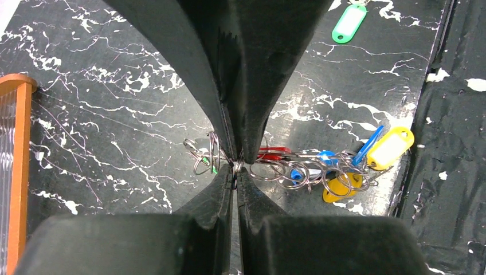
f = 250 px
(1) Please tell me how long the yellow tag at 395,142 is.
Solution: 4.8 centimetres
